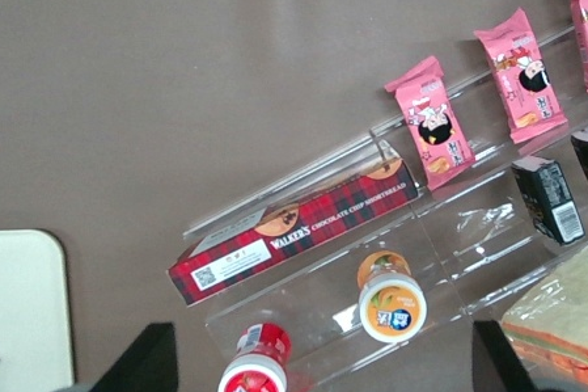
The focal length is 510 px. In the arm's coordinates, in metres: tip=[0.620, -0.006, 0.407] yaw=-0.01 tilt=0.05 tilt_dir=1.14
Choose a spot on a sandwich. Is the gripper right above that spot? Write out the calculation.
Sandwich: pixel (587, 304)
Going straight down, the gripper lands at: (345, 182)
Offset right in the image ≈ 0.177 m
Offset up in the image ≈ -0.079 m
Image right, in the arm's axes = (cos(yaw), sin(yaw)) = (cos(-0.01), sin(-0.01)) = (1.000, -0.010)
Image up, in the arm's axes = (-sin(yaw), cos(yaw)) = (0.010, 1.000)
Move = offset right * image right + offset up * image up = 0.177 * (1.000, -0.010) + (-0.079) * (0.010, 1.000) = (0.176, -0.081) m
Goal = tip + move = (0.620, -0.006) + (0.176, -0.081) = (0.796, -0.087) m
Distance to move = sqrt(0.176^2 + (-0.081)^2) = 0.194 m
Lined up (within 0.02 m)? 0.194 >= 0.02, so no
